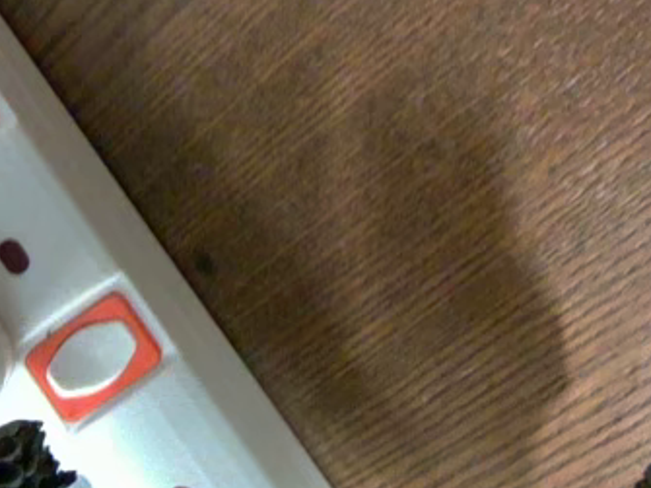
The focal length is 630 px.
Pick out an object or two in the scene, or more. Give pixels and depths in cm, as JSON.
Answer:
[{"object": "orange-framed switch", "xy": [90, 356], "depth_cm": 11.7}]

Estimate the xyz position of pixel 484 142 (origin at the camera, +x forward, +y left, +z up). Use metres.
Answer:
(0.117, -0.030, 0.019)

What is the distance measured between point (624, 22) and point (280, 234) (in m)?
0.076

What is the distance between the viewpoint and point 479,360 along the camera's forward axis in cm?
12.2

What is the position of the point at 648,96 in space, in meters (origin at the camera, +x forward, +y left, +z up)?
(0.108, -0.057, 0.026)

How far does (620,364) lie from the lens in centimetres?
11.5

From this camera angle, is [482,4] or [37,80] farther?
[37,80]

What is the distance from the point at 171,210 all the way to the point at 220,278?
0.71 inches

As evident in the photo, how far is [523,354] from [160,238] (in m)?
0.079

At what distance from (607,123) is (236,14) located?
0.246 ft

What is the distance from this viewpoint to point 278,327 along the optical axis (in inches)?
5.25

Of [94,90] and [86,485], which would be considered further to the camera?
[94,90]

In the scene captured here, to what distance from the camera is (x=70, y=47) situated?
139 millimetres

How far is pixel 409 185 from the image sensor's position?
0.122 meters

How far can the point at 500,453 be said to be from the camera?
12.4 cm

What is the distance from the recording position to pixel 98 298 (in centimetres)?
11.8

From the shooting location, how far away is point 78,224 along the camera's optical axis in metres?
0.119
